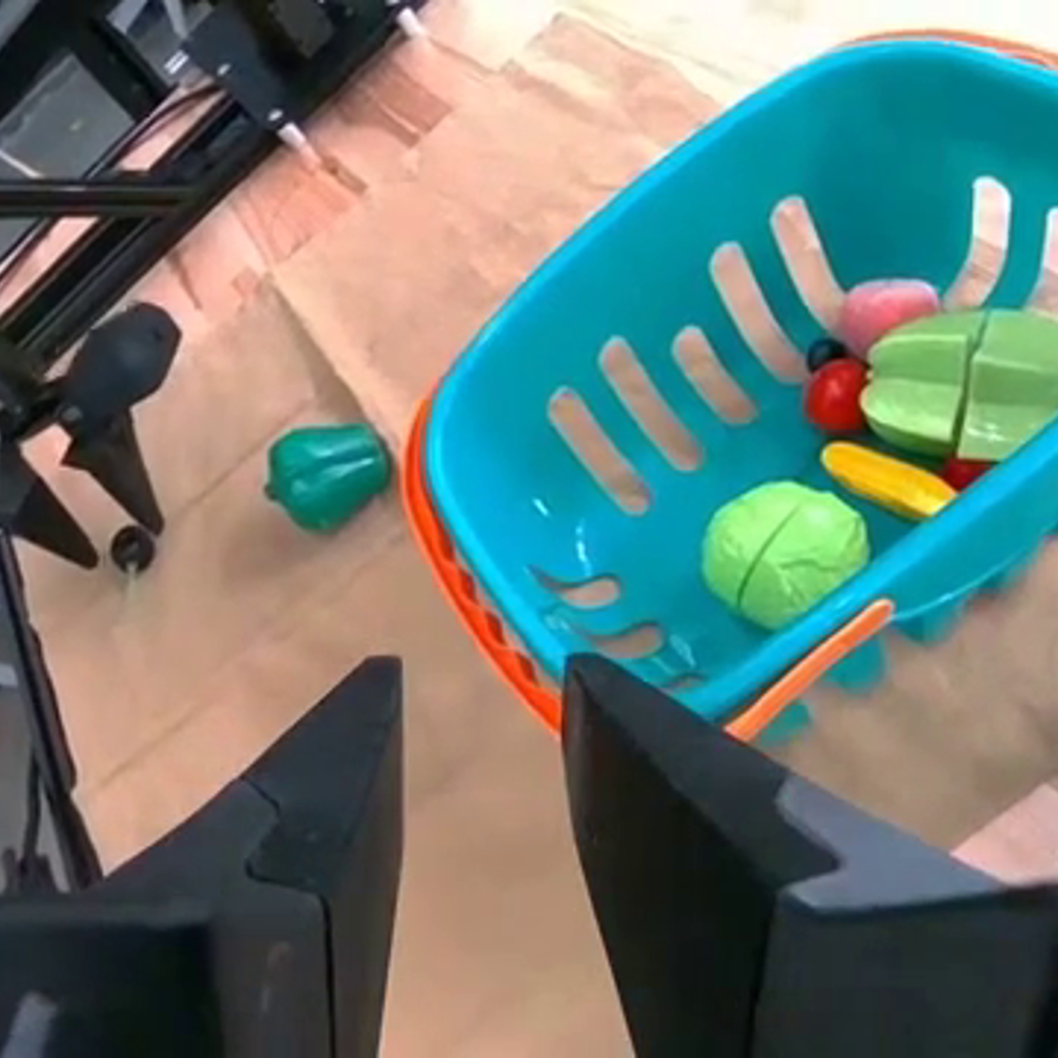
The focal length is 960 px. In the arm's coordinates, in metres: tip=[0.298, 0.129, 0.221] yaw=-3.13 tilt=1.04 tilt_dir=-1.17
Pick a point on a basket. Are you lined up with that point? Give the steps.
Basket: at (556, 539)
Spot straight below the gripper: (880, 956)
Gap right in the image ~ -0.076 m
Gap up in the image ~ 0.152 m
Image right, in the arm's axes = (cos(yaw), sin(yaw)) = (cos(-3.13), sin(-3.13)) = (-1.000, -0.012)
Image up, in the arm's axes = (-sin(yaw), cos(yaw)) = (0.012, -1.000)
Move = gap right * image right + gap up * image up = -0.076 * (-1.000, -0.012) + 0.152 * (0.012, -1.000) = (0.078, -0.151) m
Goal = tip + move = (0.298, 0.129) + (0.078, -0.151) = (0.376, -0.022) m
Distance to move = sqrt(0.078**2 + (-0.151)**2) = 0.170 m
Lined up (within 0.02 m)? 0.170 >= 0.02, so no
